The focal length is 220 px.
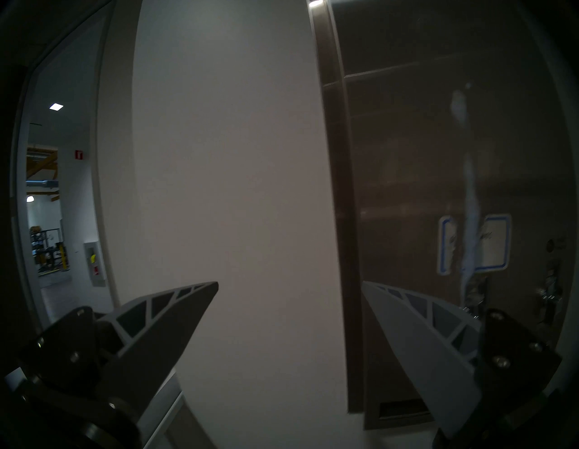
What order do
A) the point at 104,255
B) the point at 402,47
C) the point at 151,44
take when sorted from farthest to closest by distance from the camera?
the point at 104,255 > the point at 151,44 > the point at 402,47

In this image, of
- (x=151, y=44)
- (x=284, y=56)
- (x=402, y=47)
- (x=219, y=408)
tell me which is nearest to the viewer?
(x=402, y=47)

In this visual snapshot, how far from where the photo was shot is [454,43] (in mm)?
170

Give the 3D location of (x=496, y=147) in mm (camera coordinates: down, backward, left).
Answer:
(-77, -178, -204)

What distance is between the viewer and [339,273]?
273 millimetres

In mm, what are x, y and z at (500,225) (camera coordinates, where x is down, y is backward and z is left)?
(0, -187, -212)

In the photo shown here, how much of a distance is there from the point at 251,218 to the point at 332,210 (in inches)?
4.04

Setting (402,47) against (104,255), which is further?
(104,255)

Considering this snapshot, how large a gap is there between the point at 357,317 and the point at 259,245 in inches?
5.99

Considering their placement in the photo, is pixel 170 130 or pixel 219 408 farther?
pixel 219 408

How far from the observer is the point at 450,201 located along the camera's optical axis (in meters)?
0.19

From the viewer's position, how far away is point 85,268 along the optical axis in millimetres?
2608

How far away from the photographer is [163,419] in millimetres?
271

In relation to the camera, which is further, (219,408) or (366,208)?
(219,408)

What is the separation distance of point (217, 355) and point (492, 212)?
15.64 inches

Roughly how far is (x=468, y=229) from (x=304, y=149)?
19.4 centimetres

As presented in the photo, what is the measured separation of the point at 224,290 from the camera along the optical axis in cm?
30.1

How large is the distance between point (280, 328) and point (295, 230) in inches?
5.40

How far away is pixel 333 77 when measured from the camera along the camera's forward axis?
9.42 inches

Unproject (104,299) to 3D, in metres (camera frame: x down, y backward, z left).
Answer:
(1.011, -2.607, 2.519)

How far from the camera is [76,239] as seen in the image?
8.455ft

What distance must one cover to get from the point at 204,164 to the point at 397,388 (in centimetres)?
36.5

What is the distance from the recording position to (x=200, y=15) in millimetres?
258
